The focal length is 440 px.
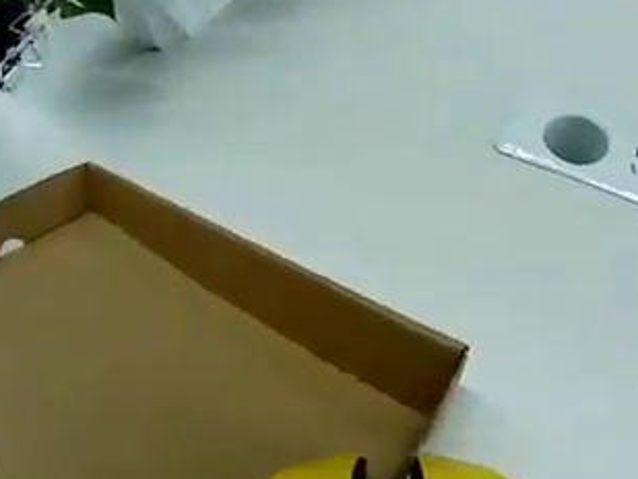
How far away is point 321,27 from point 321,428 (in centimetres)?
34.7

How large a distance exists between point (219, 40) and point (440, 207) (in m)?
0.337

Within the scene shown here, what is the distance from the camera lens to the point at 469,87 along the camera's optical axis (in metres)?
0.270

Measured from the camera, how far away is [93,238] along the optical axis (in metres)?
0.274

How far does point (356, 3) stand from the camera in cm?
38.6

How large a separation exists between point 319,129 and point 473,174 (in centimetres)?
11.3

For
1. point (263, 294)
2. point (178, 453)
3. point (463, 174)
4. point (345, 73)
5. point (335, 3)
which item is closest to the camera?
point (178, 453)

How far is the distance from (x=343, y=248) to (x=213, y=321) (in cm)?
7.8

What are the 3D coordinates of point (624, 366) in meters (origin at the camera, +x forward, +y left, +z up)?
(0.149, -0.132, -0.055)

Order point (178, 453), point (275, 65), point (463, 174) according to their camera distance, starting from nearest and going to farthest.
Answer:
point (178, 453), point (463, 174), point (275, 65)

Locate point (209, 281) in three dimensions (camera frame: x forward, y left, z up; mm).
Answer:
(221, 57, -21)

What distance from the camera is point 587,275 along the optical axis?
17.7cm

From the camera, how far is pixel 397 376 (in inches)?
6.32

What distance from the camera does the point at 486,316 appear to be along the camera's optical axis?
186mm

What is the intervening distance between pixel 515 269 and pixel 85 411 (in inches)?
8.49

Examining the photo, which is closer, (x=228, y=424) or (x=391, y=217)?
(x=228, y=424)

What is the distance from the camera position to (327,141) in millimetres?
282

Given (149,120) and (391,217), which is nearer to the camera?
(391,217)

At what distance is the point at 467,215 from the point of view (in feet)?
0.714

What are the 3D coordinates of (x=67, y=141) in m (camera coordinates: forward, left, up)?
(0.442, 0.300, 0.117)

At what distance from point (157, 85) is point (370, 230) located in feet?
1.048

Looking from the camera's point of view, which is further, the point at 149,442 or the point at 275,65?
the point at 275,65

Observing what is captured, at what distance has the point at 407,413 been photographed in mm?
159
